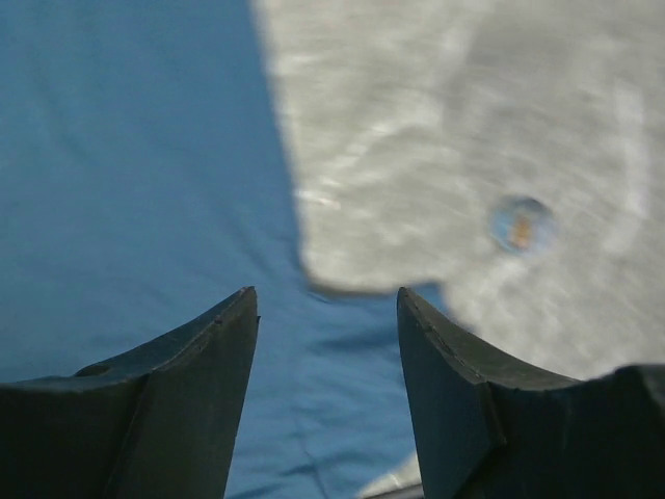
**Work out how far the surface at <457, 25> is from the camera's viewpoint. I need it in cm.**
Approximately 26 centimeters.

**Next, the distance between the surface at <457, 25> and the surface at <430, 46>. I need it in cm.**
2 centimeters

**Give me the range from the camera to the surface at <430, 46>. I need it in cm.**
Somewhere near 26 centimeters.

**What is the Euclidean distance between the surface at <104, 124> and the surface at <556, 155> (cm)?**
Around 31 centimeters, point to point.

